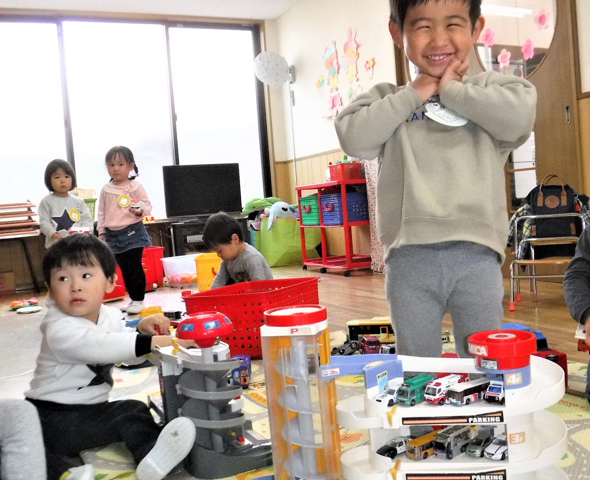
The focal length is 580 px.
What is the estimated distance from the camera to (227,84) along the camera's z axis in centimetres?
626

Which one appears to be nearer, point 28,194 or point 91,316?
point 91,316

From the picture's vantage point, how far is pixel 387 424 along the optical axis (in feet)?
2.66

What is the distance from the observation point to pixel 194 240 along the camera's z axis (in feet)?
18.1

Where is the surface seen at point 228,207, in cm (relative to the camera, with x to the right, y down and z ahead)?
(-66, -32, 582)

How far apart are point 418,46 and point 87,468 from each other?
1.02 meters

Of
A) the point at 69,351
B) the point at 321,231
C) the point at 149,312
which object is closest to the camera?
the point at 69,351

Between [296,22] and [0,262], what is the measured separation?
357 centimetres

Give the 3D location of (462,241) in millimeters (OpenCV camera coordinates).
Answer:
(312, 2, 1082)

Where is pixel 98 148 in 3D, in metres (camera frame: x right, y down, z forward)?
(-1.92, -0.89, 5.76)

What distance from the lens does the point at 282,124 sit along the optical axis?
627 centimetres

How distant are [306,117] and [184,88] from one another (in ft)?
4.40

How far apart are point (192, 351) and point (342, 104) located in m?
4.16

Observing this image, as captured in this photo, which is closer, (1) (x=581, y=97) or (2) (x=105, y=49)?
(1) (x=581, y=97)

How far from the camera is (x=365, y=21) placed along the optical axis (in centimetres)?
466

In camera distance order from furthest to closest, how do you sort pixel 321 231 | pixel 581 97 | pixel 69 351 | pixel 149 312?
1. pixel 321 231
2. pixel 581 97
3. pixel 149 312
4. pixel 69 351

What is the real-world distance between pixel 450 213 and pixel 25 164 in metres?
5.27

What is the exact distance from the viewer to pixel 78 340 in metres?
1.30

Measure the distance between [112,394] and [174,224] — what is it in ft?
12.2

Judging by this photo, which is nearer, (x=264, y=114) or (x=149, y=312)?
(x=149, y=312)

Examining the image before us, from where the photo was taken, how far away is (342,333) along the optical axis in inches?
91.9

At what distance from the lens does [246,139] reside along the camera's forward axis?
6337 millimetres

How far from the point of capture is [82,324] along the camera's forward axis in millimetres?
1342
